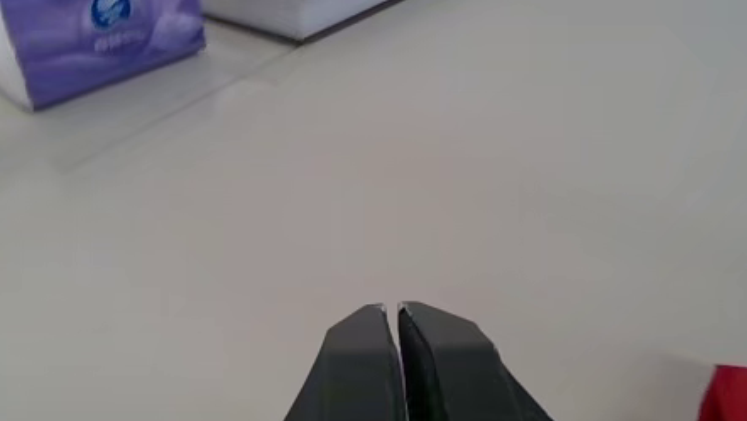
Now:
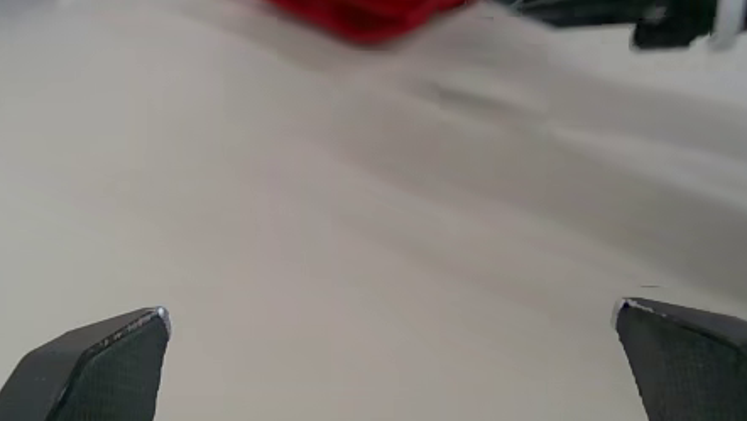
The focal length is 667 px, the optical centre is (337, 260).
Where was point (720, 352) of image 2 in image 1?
on the gripper
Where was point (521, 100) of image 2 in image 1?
out of view
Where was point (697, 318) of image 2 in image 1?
on the gripper
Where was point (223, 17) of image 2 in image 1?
[439, 121]
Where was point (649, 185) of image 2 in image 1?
out of view
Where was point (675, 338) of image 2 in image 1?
on the gripper
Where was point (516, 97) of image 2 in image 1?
out of view
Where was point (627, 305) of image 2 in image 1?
on the gripper
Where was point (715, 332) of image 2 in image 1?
on the gripper
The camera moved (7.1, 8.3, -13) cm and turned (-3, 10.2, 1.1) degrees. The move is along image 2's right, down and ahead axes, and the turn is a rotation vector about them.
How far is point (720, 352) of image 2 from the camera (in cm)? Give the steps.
Same point in image 1: it moves with the camera, so can't triangulate
Depth by eye ~ 7.7 cm
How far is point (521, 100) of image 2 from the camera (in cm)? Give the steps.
Same point in image 1: out of view, so can't triangulate
Depth by eye ~ 40.1 cm
